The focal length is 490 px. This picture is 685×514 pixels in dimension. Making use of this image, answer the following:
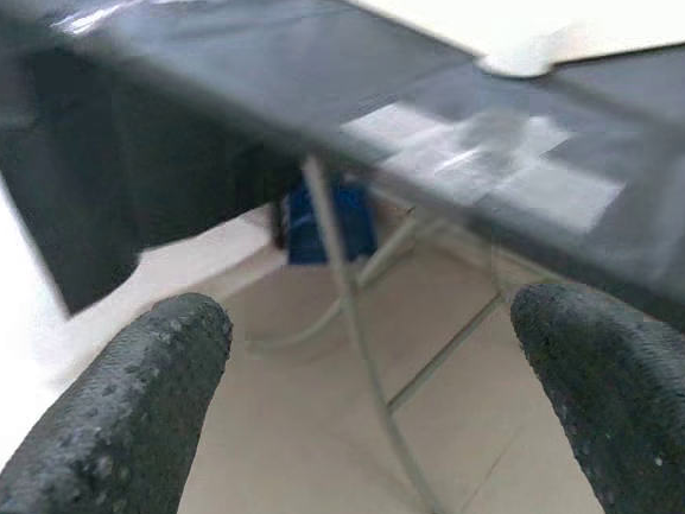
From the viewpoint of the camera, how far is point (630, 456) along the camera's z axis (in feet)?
0.220

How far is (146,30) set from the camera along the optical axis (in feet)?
1.418

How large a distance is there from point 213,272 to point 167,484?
3.384 feet

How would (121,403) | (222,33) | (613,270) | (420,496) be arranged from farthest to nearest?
(420,496)
(222,33)
(613,270)
(121,403)

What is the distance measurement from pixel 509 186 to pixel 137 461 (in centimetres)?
25.4

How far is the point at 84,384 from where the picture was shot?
6.5 cm

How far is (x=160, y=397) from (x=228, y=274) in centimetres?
102.1

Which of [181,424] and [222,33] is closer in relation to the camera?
[181,424]

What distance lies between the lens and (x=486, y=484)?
77.9 centimetres

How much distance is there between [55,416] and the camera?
0.199ft

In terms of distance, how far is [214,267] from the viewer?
108.0cm

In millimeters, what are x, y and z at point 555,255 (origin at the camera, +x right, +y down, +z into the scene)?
(104, 0, 235)

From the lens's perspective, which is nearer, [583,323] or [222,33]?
[583,323]

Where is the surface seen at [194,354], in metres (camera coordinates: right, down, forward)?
(-0.026, 0.017, 0.084)

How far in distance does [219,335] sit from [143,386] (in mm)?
31

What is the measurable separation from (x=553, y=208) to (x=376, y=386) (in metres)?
0.621

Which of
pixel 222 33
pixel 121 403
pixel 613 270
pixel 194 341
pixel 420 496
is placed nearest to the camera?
pixel 121 403

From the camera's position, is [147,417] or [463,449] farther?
[463,449]

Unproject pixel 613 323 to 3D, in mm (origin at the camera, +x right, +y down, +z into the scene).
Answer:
(43, 10, 75)

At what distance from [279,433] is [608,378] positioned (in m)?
0.804

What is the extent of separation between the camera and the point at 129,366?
68 mm

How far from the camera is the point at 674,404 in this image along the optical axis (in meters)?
0.061

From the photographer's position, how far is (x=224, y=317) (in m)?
0.103
